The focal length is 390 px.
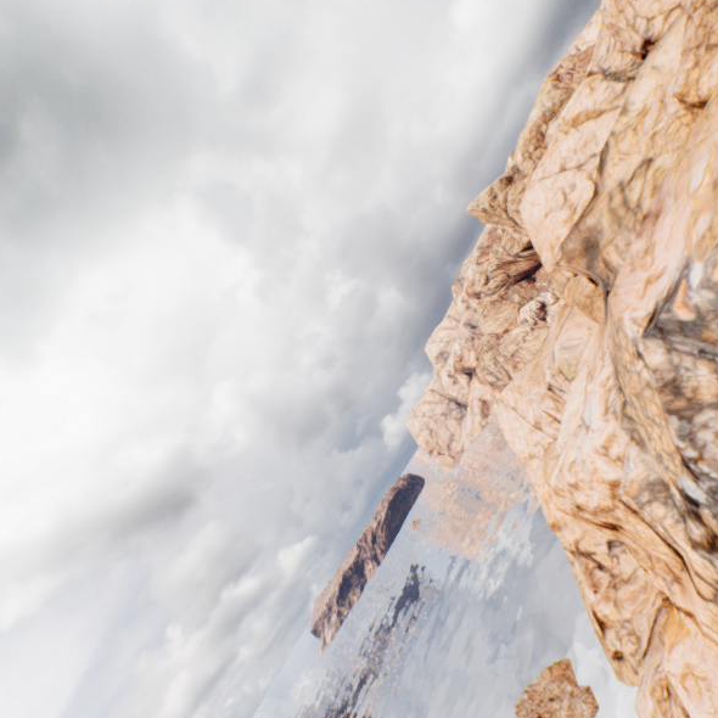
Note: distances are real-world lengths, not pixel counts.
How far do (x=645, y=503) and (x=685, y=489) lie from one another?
6.84 ft

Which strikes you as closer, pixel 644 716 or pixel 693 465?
pixel 693 465

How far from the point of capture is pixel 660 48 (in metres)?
17.3

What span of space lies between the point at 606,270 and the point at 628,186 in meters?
4.04

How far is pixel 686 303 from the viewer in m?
7.96

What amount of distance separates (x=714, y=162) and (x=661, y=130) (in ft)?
38.6

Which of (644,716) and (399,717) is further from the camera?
(399,717)

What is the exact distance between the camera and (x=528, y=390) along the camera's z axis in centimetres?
3318

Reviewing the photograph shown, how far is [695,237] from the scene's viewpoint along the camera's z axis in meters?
8.00

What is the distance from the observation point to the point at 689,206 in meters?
8.47

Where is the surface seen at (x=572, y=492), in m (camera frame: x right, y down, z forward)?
(8.46, 5.25, 15.56)

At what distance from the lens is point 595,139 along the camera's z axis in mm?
28637

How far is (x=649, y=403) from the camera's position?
994cm

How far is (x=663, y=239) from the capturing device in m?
9.24

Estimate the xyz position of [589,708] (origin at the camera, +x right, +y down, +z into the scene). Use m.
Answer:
(19.79, 29.91, 33.95)

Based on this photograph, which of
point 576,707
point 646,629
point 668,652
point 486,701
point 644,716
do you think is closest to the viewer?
point 668,652

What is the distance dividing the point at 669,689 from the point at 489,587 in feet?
170

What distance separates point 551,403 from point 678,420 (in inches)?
920

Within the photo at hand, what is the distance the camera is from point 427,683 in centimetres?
6657

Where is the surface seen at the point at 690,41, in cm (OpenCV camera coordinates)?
(1278, -1220, 1507)

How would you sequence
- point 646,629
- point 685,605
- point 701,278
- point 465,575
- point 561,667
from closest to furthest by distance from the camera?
point 701,278
point 685,605
point 646,629
point 561,667
point 465,575

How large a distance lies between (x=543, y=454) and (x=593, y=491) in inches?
1017

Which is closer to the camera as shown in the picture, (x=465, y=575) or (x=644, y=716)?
(x=644, y=716)
